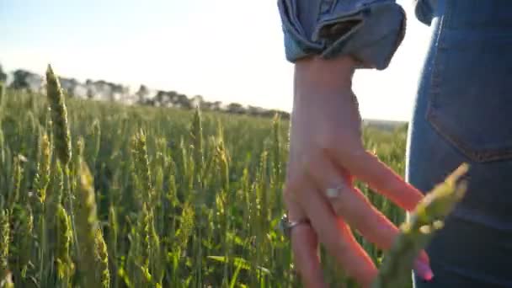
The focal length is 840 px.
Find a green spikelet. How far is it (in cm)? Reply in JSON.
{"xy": [58, 117], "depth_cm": 61.1}
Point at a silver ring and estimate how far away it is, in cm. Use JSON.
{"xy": [290, 225], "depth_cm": 59.9}
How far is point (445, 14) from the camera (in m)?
0.621
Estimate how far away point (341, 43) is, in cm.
58.9
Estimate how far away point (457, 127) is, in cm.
61.1
